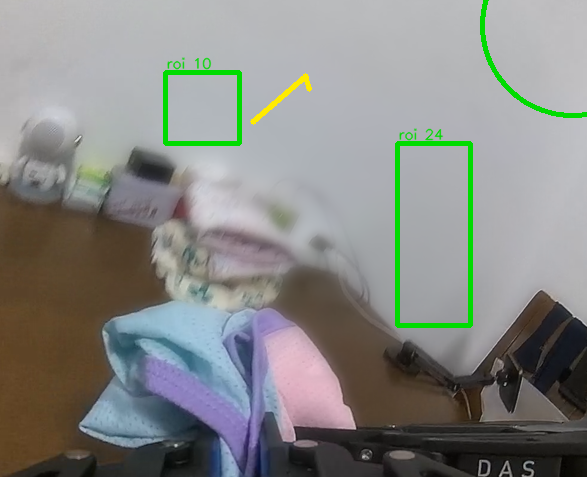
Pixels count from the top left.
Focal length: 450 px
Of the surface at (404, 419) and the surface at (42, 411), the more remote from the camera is the surface at (404, 419).
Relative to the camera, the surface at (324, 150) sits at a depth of 75.2 centimeters.
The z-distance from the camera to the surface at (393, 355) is 57.4 centimeters.
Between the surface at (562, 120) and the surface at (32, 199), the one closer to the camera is the surface at (32, 199).
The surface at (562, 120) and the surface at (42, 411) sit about 113.2 centimeters from each other.
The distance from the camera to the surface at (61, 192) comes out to 55.3 centimeters.
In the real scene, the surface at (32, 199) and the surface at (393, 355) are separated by 51.7 centimeters, point to point.
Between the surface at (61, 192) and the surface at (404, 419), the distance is 51.1 centimeters.
